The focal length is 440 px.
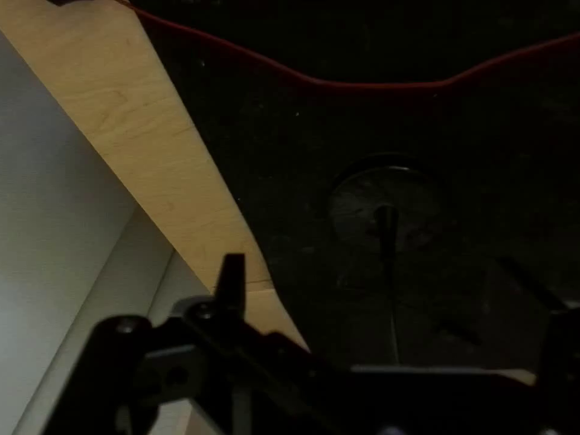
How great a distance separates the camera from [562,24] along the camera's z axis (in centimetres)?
31.0

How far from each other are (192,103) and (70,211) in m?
0.562

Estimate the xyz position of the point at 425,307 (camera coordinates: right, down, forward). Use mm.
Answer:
(170, 113, 557)

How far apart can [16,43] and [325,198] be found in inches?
12.57

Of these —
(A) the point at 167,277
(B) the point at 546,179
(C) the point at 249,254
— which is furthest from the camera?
(A) the point at 167,277

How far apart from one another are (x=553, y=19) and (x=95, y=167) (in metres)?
0.862

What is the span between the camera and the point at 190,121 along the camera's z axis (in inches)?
16.65

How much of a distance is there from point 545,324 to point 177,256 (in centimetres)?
108.0

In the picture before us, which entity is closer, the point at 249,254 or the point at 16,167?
the point at 249,254

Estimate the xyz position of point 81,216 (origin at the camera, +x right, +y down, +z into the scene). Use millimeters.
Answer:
(-410, -2, 873)

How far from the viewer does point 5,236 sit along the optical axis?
0.716 m

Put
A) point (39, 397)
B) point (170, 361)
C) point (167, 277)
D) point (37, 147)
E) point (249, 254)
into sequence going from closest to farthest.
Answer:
point (170, 361) → point (249, 254) → point (39, 397) → point (37, 147) → point (167, 277)

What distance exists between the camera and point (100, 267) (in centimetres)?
89.7

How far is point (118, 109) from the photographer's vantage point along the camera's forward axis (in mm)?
425

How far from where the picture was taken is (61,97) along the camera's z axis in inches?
16.78

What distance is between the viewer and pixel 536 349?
0.131 metres

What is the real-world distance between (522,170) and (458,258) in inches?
5.05

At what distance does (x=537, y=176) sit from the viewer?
0.400 m

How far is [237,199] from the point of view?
485mm

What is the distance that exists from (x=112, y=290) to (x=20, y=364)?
23.5cm

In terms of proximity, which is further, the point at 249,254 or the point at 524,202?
the point at 249,254

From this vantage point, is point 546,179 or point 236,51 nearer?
point 236,51

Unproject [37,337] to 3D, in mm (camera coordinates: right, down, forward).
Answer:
(-421, 200, 737)
